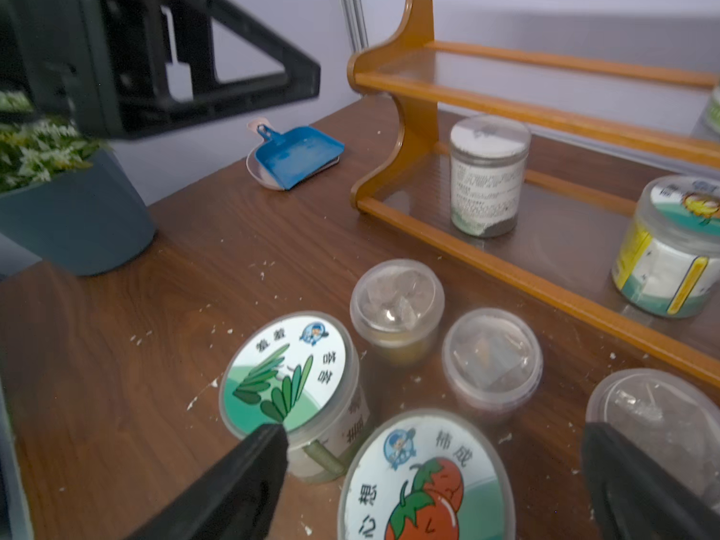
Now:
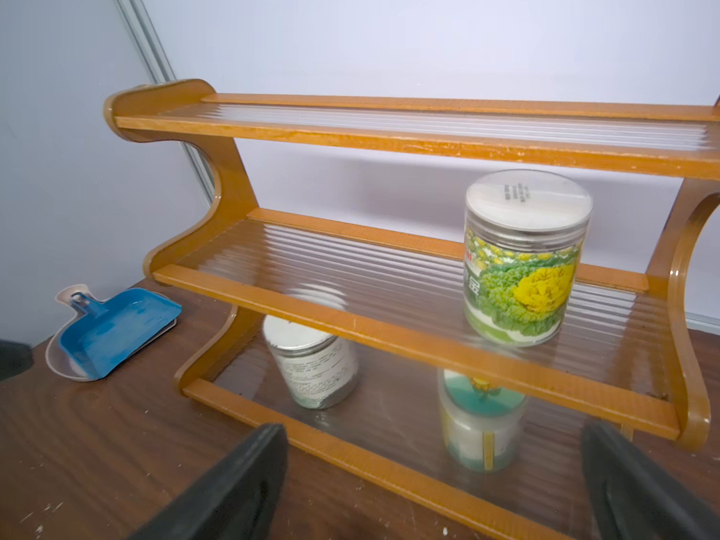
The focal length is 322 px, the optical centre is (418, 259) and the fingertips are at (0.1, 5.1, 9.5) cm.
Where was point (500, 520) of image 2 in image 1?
[684, 352]
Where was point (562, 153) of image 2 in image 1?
out of view
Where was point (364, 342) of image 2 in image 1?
[586, 134]
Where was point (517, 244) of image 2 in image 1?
out of view
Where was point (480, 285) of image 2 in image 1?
out of view
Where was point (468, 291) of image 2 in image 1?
out of view
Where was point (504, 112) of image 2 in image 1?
out of view
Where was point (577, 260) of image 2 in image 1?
out of view
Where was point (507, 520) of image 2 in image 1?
[691, 354]
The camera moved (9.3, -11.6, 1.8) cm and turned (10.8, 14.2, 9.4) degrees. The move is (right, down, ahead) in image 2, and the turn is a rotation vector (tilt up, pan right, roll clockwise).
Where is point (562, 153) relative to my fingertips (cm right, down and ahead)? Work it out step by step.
Same point in image 1: out of view, so can't triangulate
Depth by eye ≈ 17.2 cm
Right of the camera ≈ 7.7 cm
Down from the camera ≈ -5.3 cm
From the fingertips = (right, down, depth) − fingertips = (7.7, -5.3, 17.2) − (0.1, 5.1, 9.5) = (7.6, -10.4, 7.7) cm
Would closing now pinch that exact spot? no
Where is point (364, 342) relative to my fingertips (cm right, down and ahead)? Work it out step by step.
Same point in image 1: (586, 134)
Lens distortion: small, but non-square pixels can throw off triangulation
Depth by eye ≈ 25.6 cm
Right of the camera ≈ -4.3 cm
Down from the camera ≈ 6.2 cm
From the fingertips = (right, down, depth) − fingertips = (-4.3, 6.2, 25.6) − (0.1, 5.1, 9.5) = (-4.4, 1.1, 16.1) cm
Would closing now pinch that exact spot? no
